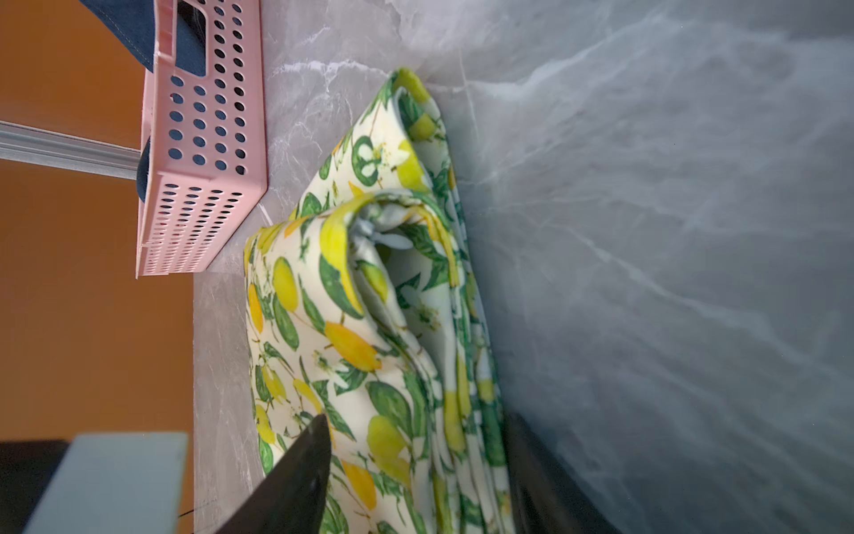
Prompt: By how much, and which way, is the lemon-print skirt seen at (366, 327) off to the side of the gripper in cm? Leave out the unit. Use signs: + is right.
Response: -1.4

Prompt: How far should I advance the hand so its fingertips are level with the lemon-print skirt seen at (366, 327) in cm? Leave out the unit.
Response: 0.8

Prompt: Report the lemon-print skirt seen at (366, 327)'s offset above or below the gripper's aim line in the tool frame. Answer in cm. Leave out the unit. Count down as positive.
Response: -3.1

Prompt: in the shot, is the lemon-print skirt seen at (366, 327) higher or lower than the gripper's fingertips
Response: higher

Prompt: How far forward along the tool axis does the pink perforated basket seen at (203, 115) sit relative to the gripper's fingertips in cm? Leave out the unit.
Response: 20.8

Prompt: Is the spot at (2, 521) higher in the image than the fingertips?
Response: no

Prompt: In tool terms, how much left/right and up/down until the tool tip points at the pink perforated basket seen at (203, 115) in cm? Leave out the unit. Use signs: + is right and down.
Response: (-17.1, -7.5)

